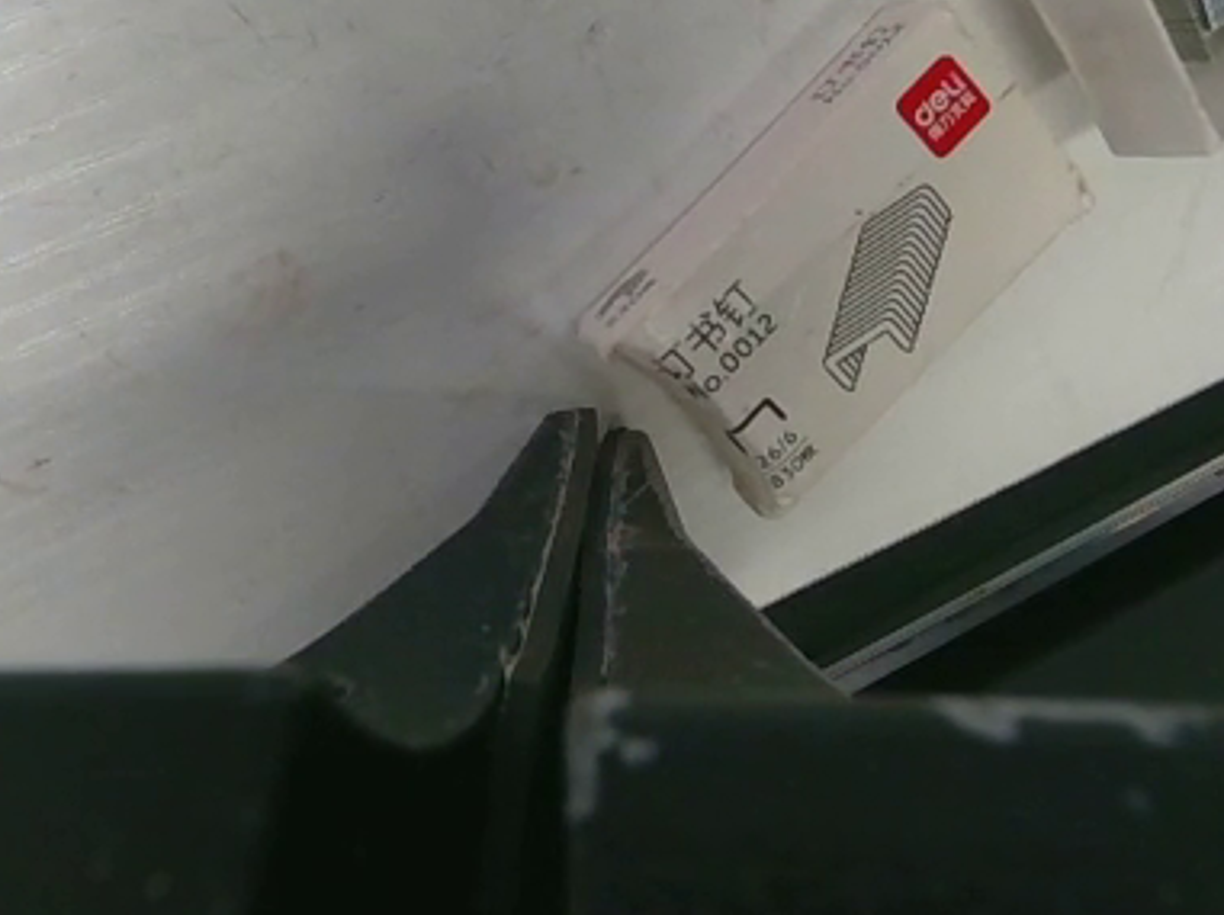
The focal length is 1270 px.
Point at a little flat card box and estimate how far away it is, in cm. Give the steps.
Pixel: (856, 258)
Endpoints: (689, 412), (1007, 82)
Apparent size = √((1007 - 689)² + (412 - 82)²) = 458 px
Physical size ≈ 5.0 cm
Distance = focal length · physical size / apparent size = 1270 · 5.0 / 458 = 13.9 cm
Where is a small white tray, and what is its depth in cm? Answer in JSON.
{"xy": [1100, 36], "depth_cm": 13.5}
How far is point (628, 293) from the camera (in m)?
0.141
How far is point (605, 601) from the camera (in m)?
0.091
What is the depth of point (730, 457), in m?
0.144
